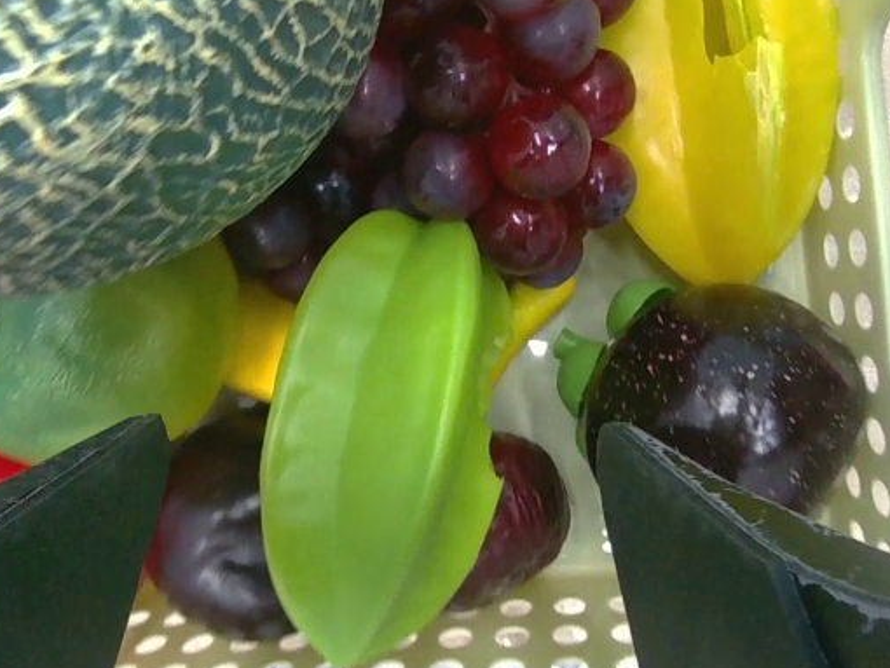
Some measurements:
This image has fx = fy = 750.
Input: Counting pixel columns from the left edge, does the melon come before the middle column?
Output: yes
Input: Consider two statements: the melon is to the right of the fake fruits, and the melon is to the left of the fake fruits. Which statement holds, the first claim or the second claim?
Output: the second claim
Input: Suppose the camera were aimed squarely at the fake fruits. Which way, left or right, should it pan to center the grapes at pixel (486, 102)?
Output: left
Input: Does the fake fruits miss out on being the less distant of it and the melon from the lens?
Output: yes
